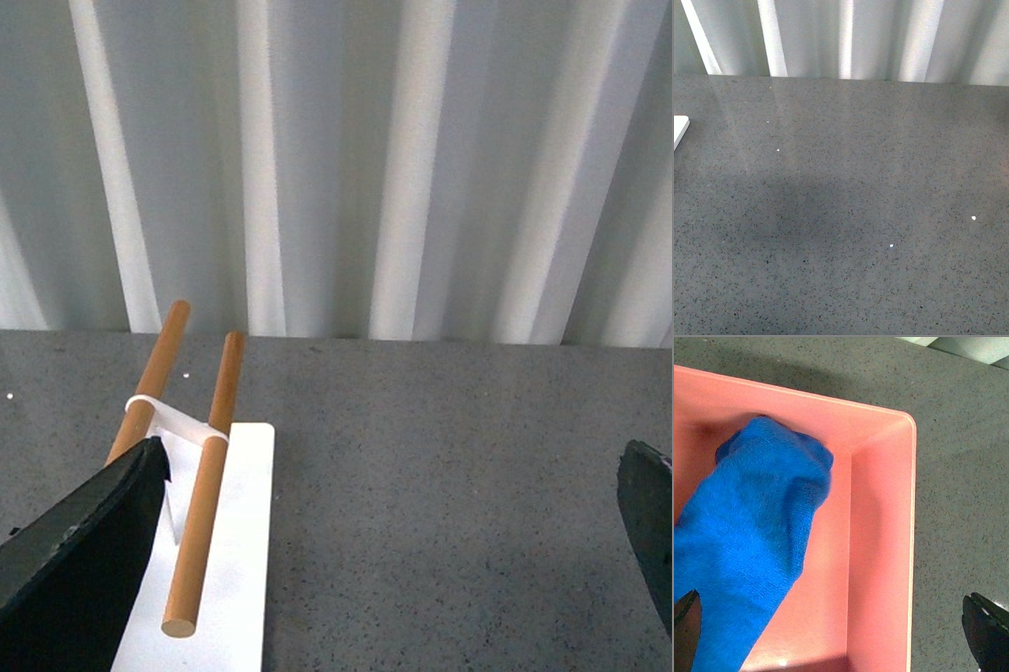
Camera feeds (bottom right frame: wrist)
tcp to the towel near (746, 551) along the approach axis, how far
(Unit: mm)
136
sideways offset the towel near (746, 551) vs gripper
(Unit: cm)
left by 5
